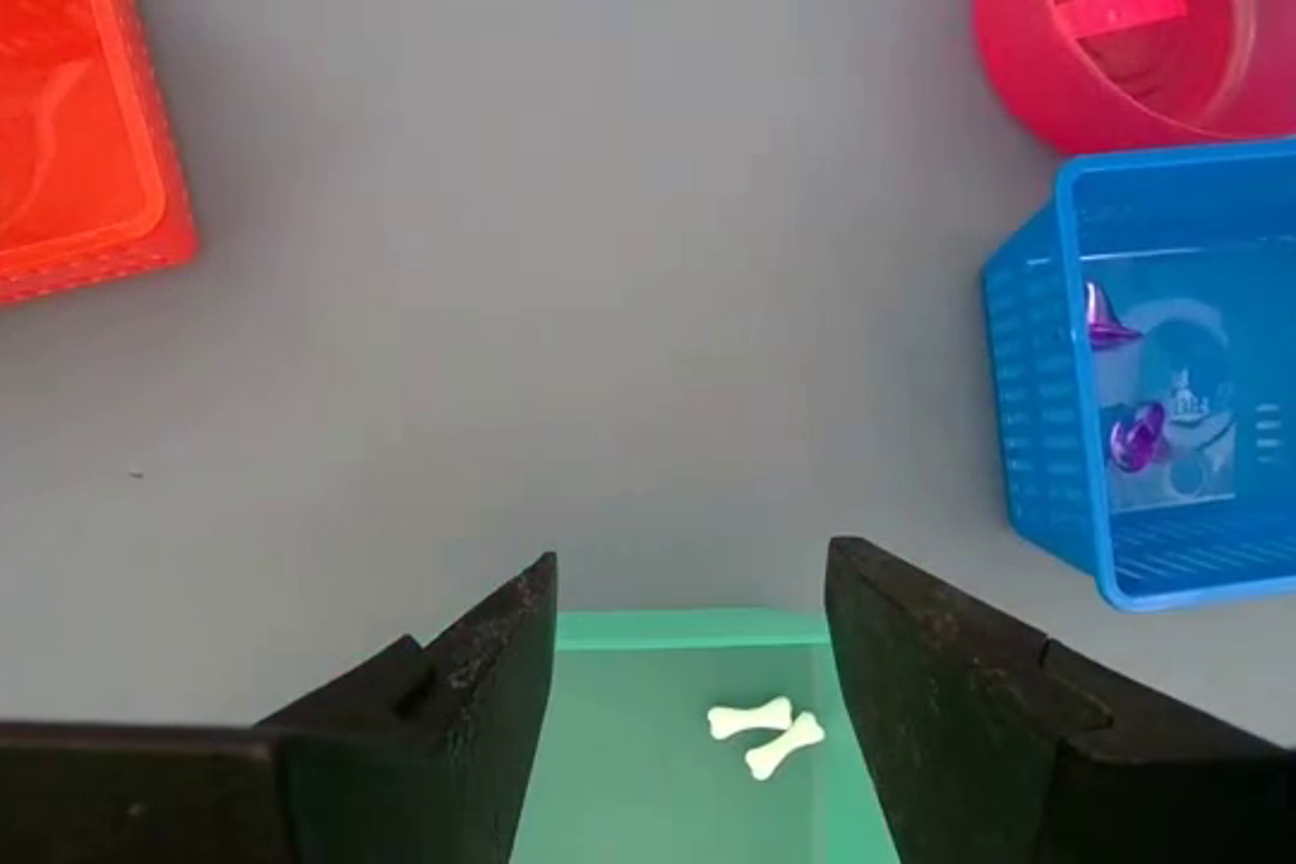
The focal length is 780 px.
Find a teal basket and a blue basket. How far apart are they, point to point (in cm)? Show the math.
Teal basket: pixel (651, 795), depth ≈ 23.4 cm
Blue basket: pixel (1210, 231), depth ≈ 24.1 cm
Offset across the image ≈ 24.7 cm
Depth offset = 24.1 − 23.4 = 0.7 cm
Straight-line distance = √(offset across the image² + depth offset²) = √(24.7² + 0.7²) = 24.7 cm
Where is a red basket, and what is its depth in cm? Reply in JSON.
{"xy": [37, 147], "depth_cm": 21.8}
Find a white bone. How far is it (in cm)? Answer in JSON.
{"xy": [805, 733], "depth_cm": 23.4}
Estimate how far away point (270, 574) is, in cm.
22.5
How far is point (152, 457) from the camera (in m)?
0.222
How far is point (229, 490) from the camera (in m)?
0.224
